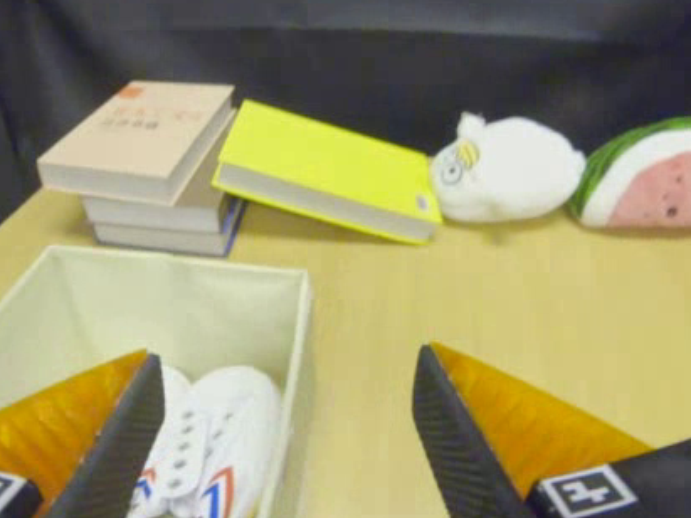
* **greater camera distance (point (355, 444), the white plush toy at (506, 170)):** The white plush toy at (506, 170).
* **farther one between point (453, 338) and point (508, 204):** Point (508, 204).
* **point (290, 264) distance to camera:** 48 centimetres.
* **depth at point (431, 100):** 64 centimetres.
* **farther of point (609, 409) and point (145, 68):** Point (145, 68).
* **the white plush toy at (506, 170) distance from point (431, 100):** 21 centimetres.
